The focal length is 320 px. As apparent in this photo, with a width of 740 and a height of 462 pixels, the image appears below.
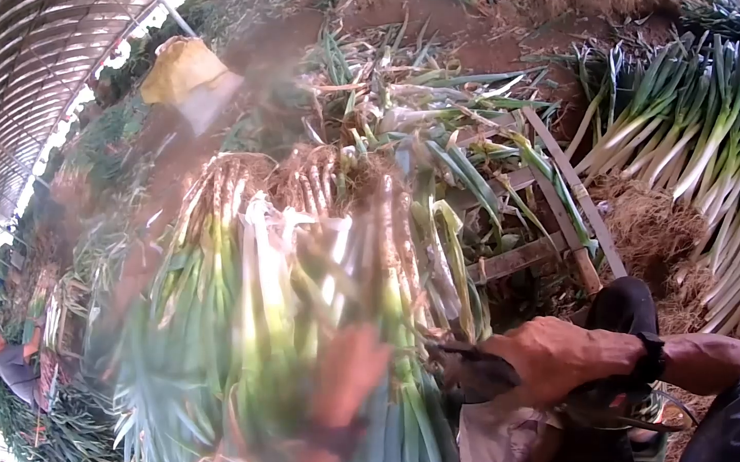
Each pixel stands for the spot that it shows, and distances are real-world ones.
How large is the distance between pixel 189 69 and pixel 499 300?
73.29 inches

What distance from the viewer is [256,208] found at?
2.014 feet

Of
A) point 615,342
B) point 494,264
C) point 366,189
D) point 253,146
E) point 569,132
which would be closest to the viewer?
point 615,342

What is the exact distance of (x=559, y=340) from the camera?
263mm

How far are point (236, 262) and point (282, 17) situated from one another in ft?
8.81

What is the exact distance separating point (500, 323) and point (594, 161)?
53.3 cm

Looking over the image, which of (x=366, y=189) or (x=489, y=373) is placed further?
(x=366, y=189)

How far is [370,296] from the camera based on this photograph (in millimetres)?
554

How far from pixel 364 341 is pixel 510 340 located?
0.18 m

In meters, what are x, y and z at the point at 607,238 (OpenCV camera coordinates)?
(0.463, 0.018, 0.489)

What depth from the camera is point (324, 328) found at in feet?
1.67

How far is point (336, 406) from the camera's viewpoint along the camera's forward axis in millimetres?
331

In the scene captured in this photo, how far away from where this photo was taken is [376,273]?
56.7cm

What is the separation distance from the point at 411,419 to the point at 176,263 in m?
0.54

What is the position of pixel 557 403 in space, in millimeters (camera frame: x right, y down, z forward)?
(208, 192, 267)

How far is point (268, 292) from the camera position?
509mm

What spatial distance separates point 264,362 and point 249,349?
0.120ft

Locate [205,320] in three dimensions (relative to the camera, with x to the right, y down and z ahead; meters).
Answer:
(-0.293, 0.163, 0.495)

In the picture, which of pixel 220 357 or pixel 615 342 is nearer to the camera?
pixel 615 342

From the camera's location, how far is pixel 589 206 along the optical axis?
21.04 inches

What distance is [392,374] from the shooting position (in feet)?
1.46

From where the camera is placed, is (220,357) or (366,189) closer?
(220,357)

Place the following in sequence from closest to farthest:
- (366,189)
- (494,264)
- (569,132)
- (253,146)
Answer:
(494,264)
(366,189)
(569,132)
(253,146)
